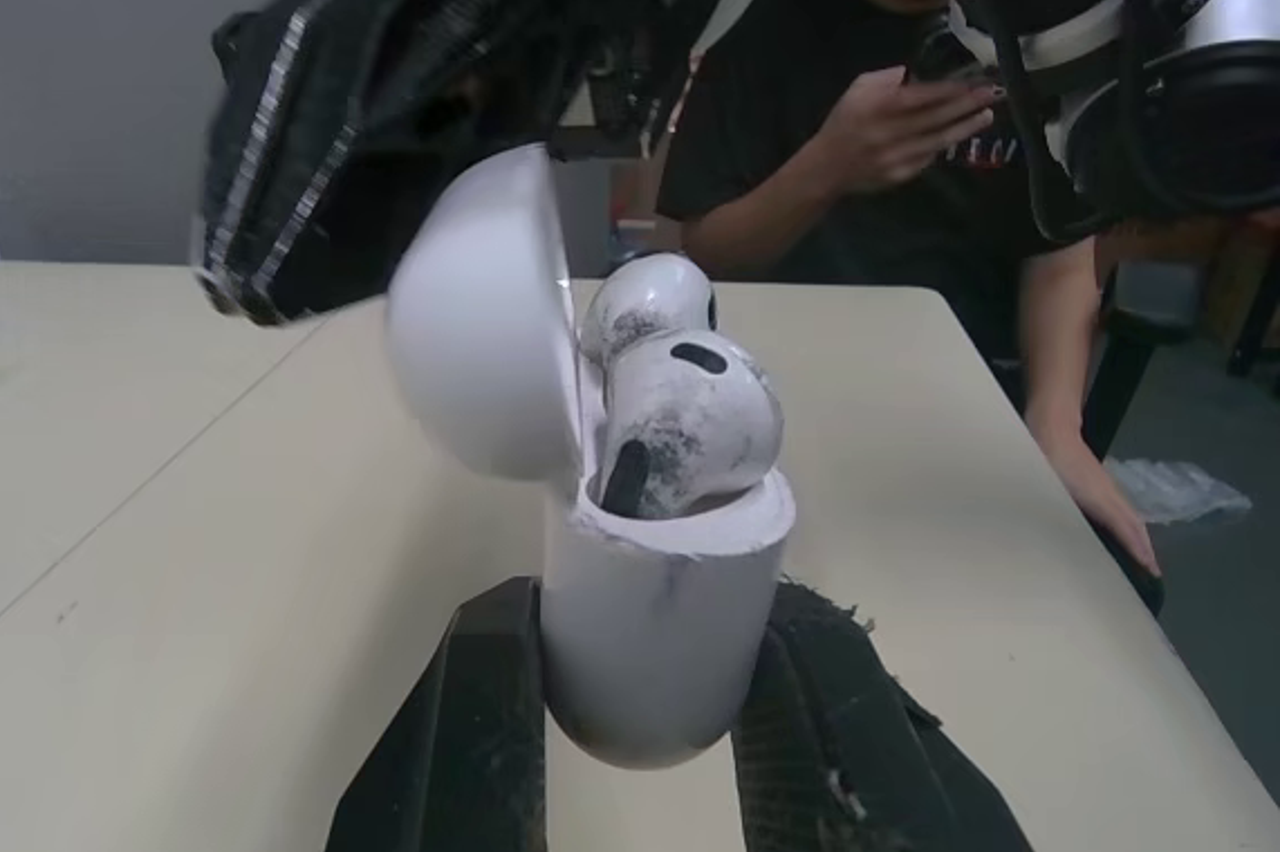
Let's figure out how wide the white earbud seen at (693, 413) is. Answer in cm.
around 1.4 cm
